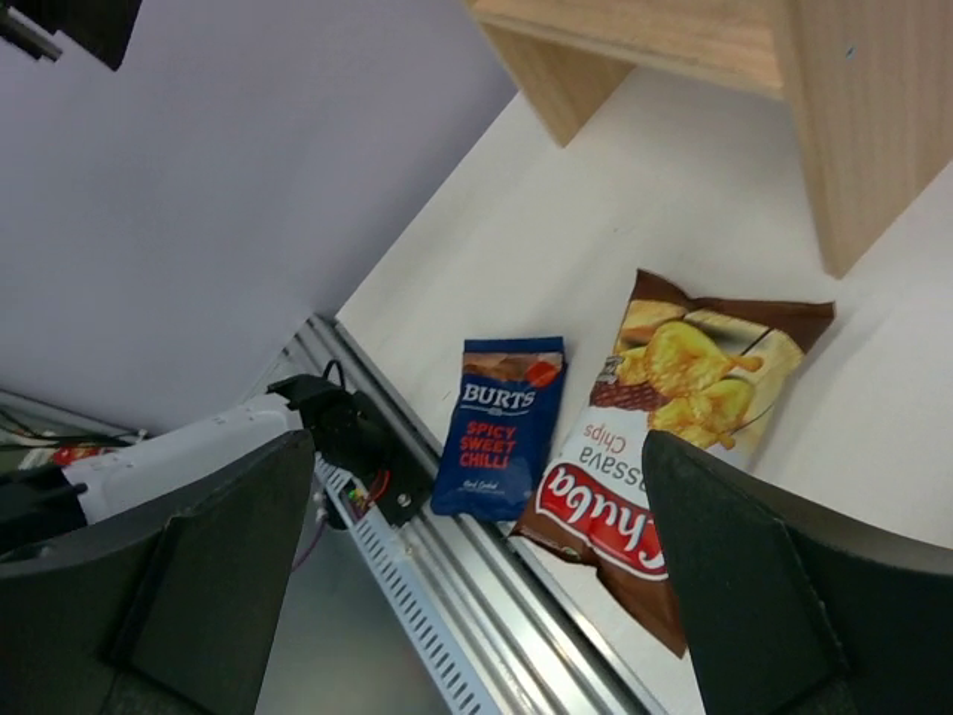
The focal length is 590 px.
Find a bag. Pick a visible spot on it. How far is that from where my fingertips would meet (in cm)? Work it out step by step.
Where the fingertips would meet: at (475, 440), depth ≈ 14.9 cm
Bag: at (511, 383), depth ≈ 61.3 cm
Forward = object depth − fingertip depth = 61.3 − 14.9 = 46.4 cm
Right of the fingertips ≈ 3.2 cm
Down from the fingertips ≈ 0.1 cm
Straight-line distance = √(forward² + right² + down²) = √(46.4² + 3.2² + 0.1²) = 46.5 cm
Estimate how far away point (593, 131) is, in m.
0.73
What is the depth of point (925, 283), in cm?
45.2
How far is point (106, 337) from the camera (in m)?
0.76
